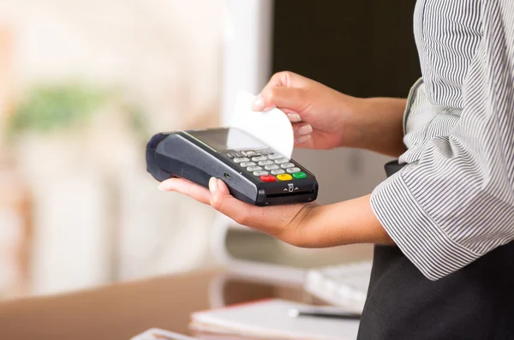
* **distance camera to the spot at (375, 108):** 45.6 inches
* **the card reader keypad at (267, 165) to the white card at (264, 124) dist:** 3.6 inches
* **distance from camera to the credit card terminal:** 37.7 inches
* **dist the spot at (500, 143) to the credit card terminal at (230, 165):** 9.1 inches
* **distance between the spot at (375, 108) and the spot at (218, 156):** 9.7 inches
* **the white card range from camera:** 41.7 inches
